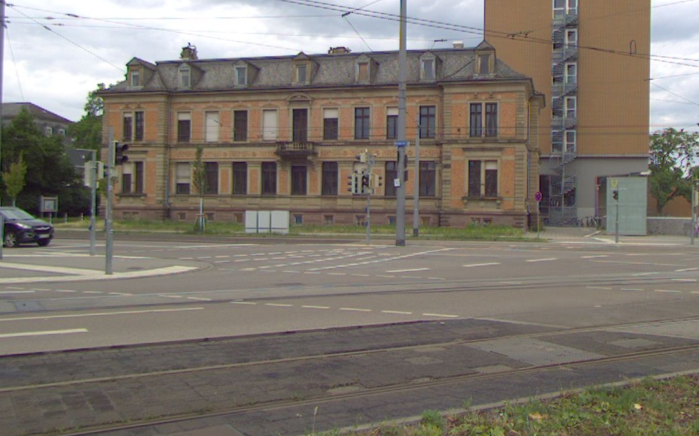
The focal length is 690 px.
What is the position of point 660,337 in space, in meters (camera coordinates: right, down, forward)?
(3.75, 1.38, 8.18)

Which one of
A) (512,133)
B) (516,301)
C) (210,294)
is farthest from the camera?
(512,133)

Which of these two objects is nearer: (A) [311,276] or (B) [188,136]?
(A) [311,276]

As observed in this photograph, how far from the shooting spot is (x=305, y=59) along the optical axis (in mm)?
55365

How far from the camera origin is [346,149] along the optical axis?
5435 cm

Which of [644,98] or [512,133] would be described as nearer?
[512,133]

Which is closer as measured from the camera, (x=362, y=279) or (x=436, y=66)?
(x=362, y=279)

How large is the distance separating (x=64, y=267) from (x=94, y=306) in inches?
282

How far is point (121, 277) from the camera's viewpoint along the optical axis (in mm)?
15318

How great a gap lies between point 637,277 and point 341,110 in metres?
40.4

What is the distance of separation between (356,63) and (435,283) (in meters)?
42.3

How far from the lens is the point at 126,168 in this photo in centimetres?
5945

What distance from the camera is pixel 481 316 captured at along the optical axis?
952 cm

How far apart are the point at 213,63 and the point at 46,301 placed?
51676 mm

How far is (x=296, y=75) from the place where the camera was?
5645 cm

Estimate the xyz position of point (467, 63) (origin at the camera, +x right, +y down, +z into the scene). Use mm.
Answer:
(8926, -11225, 51687)

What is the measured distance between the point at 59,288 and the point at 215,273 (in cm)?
395

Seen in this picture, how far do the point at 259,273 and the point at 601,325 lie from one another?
897 centimetres

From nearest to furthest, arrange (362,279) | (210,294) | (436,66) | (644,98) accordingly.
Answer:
(210,294)
(362,279)
(436,66)
(644,98)

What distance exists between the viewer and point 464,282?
1419cm

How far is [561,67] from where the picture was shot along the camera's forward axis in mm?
75324

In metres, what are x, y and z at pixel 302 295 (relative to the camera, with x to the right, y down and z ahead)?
(-0.81, 1.29, 12.15)

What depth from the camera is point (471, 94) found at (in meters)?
50.7
